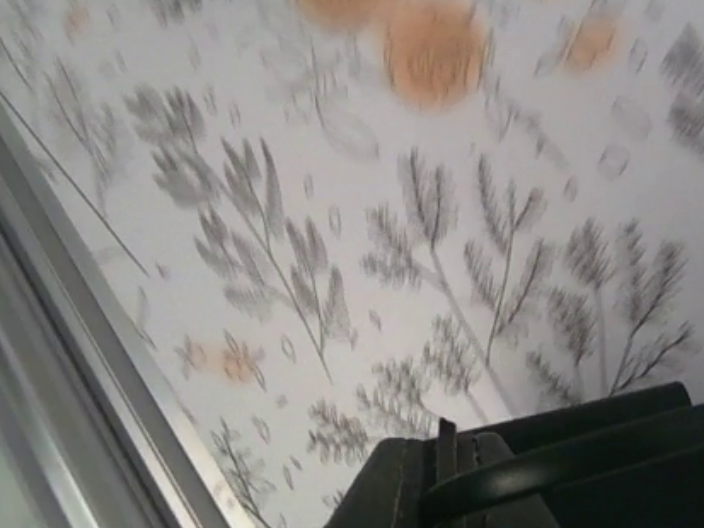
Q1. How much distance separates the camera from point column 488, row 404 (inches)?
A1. 7.0in

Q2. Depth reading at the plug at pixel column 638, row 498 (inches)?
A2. 4.2in

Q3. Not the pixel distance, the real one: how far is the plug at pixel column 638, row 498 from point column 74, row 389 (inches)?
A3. 7.3in

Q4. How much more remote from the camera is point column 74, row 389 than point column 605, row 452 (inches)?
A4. 6.9in

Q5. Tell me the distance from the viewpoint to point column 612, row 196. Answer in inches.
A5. 6.6in

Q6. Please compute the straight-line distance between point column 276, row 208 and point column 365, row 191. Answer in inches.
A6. 1.1in

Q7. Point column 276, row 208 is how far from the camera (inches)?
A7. 8.3in

